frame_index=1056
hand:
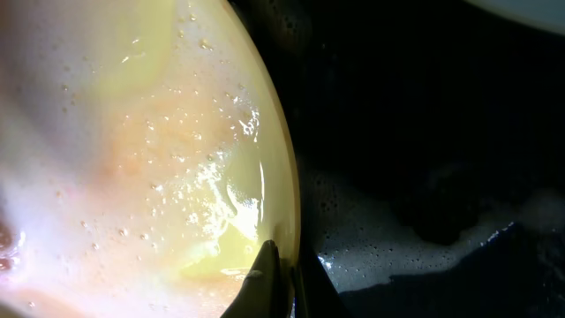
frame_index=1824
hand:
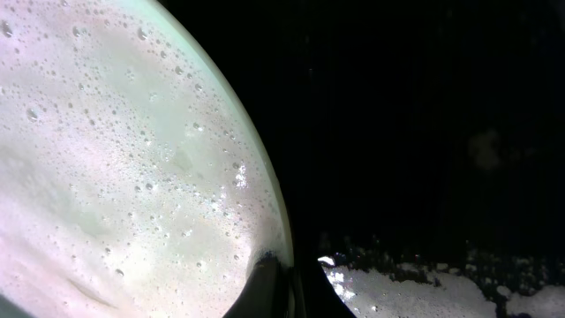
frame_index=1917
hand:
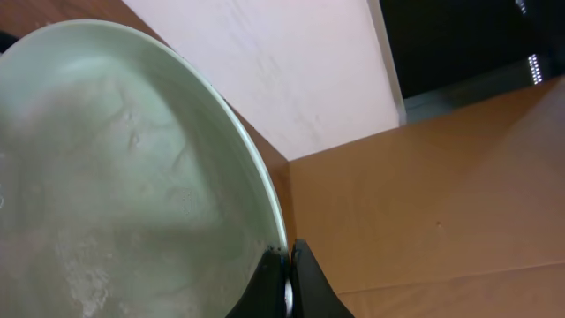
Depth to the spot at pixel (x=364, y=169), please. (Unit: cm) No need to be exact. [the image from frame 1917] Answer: around 84 cm
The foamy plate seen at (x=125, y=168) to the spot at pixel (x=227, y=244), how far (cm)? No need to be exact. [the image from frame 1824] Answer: around 5 cm
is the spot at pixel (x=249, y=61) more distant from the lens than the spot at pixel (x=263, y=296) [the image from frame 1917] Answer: yes
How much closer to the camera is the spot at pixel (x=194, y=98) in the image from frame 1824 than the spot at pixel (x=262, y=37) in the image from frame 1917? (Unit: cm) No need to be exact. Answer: 49 cm
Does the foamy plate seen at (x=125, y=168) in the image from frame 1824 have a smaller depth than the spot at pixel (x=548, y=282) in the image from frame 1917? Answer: yes
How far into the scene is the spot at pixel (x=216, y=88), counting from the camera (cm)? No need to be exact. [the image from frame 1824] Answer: around 8 cm
